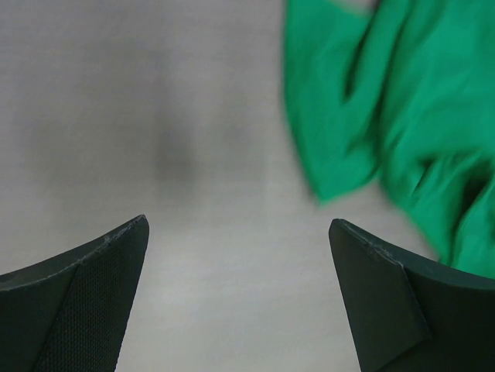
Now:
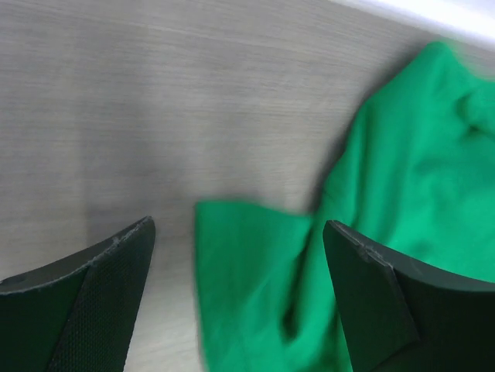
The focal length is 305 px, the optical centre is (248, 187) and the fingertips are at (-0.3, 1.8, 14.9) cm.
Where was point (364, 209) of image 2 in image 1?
[415, 8]
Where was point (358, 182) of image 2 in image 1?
out of view
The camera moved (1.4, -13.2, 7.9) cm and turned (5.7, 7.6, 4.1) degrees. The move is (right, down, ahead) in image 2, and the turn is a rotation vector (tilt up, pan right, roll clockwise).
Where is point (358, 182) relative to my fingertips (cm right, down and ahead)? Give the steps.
Same point in image 1: out of view, so can't triangulate
Depth by eye ≈ 19.9 cm
Right of the camera = (x - centre x) * depth / focal length = (358 - 248) * 19.9 / 305 = 7.2 cm
Down from the camera = (y - centre y) * depth / focal length = (182 - 187) * 19.9 / 305 = -0.3 cm
From the fingertips = (right, down, depth) - fingertips = (7.2, -0.3, 19.9) - (-0.3, 1.8, 14.9) = (7.5, -2.1, 5.0) cm
Would the fingertips close on that exact spot? no
